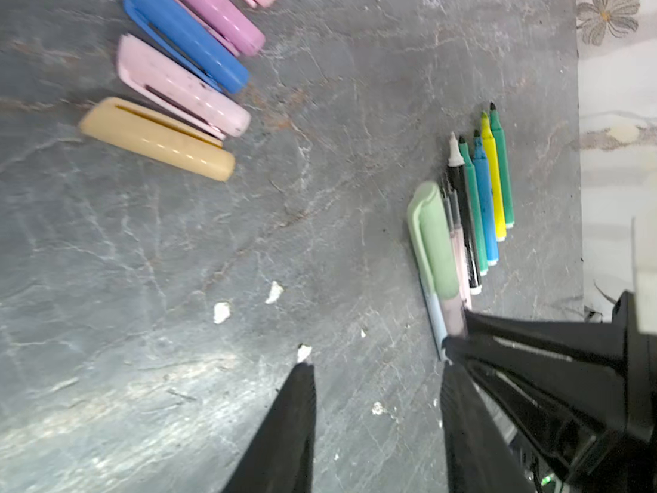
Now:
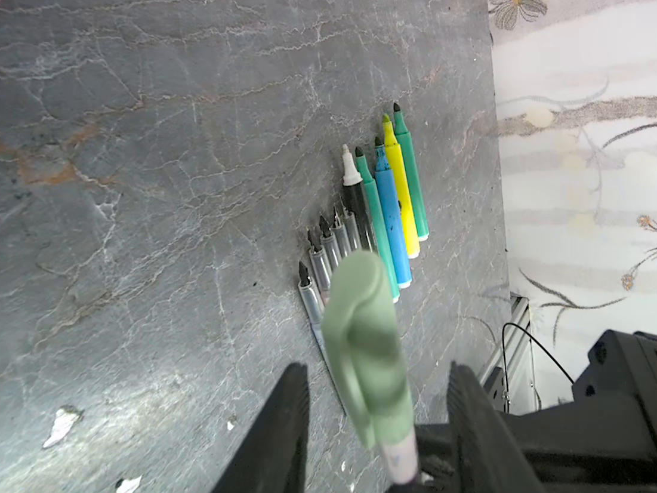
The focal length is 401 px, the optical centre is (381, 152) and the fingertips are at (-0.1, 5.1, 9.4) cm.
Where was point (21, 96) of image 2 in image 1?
[268, 68]
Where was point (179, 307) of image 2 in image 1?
[339, 232]
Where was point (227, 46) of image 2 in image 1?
[377, 44]
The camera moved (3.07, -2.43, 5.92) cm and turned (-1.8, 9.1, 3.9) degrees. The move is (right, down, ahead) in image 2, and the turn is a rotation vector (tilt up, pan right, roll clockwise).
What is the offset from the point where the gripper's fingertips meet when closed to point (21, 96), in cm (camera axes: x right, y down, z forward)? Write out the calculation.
In image 1: (268, 68)
Lens distortion: small
Corrected for the turn = (268, 68) rotated by (1.8, -9.1, -3.9) degrees = (188, 60)
Shift in x = 188 - 21 = 167 px
Pixels from centre = 188 - 381 = -193 px
Depth = (focal length × move right - pixels from centre × move ahead) / shift = (401 × 3.07 - (-193) × 5.92) / 167 = (1231.07 - (-1142.56)) / 167 = 2373.63 / 167 = 14.2 cm
Right of the camera = (x - centre x) × depth / focal length = (21 - 381) × 14.2 / 401 = -12.7 cm
Down from the camera = (y - centre y) × depth / focal length = (96 - 152) × 14.2 / 401 = -2.0 cm
From the fingertips = (right, down, depth) - fingertips = (-12.7, -2.0, 14.2) - (-0.1, 5.1, 9.4) = (-12.6, -7.1, 4.8) cm
Would closing now pinch that exact spot? no
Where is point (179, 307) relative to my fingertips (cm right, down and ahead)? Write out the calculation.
In image 1: (339, 232)
Lens distortion: small
Corrected for the turn = (339, 232) rotated by (1.8, -9.1, -3.9) degrees = (279, 226)
Shift in x = 279 - 179 = 100 px
Pixels from centre = 279 - 381 = -102 px
Depth = (focal length × move right - pixels from centre × move ahead) / shift = (401 × 3.07 - (-102) × 5.92) / 100 = (1231.07 - (-603.84)) / 100 = 1834.91 / 100 = 18.3 cm
Right of the camera ≈ -9.3 cm
Down from the camera ≈ 6.6 cm
From the fingertips = (right, down, depth) - fingertips = (-9.3, 6.6, 18.3) - (-0.1, 5.1, 9.4) = (-9.2, 1.5, 8.9) cm
Would closing now pinch that exact spot? no
